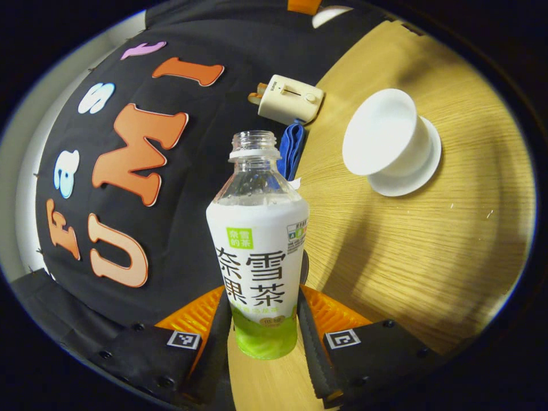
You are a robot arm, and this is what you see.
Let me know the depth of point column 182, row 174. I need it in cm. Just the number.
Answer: 49.4
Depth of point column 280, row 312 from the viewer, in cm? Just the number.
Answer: 9.9
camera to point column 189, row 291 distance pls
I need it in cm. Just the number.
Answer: 52.5
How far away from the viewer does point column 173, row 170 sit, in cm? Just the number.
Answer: 48.4
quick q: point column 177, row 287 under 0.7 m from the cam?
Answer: Yes
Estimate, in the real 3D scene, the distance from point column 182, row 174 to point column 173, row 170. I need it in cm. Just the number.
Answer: 3.1
